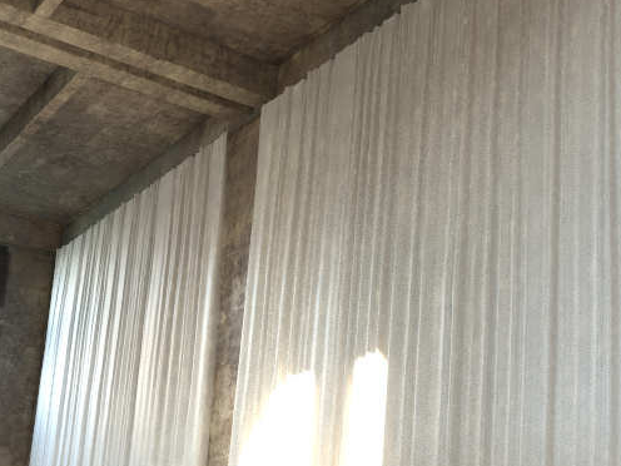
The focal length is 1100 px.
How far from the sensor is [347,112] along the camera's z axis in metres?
14.1

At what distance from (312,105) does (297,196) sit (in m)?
1.23

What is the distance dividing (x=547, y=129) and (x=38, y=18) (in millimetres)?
7336

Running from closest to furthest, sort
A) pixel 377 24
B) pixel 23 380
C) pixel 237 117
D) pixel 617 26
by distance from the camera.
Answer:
pixel 617 26 → pixel 377 24 → pixel 237 117 → pixel 23 380

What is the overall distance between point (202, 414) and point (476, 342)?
6.05 m

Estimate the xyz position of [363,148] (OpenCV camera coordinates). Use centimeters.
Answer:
(65, -101, 1350)

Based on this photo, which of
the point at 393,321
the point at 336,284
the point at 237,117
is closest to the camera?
the point at 393,321

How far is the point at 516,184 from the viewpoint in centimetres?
1082

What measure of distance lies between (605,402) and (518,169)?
273 centimetres

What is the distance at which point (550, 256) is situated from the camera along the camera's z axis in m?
10.1

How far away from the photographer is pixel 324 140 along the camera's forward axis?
568 inches

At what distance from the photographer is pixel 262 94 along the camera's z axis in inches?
643

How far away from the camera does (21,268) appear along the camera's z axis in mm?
23626

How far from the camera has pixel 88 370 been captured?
65.5 feet

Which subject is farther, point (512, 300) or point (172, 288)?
point (172, 288)

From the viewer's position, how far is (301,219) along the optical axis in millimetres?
14405

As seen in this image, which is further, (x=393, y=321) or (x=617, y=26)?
(x=393, y=321)

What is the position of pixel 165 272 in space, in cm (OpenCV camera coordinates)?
(-235, 65, 1802)

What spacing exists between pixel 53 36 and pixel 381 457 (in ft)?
24.3

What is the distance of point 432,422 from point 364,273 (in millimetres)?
2365

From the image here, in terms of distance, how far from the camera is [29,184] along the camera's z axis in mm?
21867

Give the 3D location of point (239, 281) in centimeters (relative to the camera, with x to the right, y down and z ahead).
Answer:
(-102, 71, 1600)

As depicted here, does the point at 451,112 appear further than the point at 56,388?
No
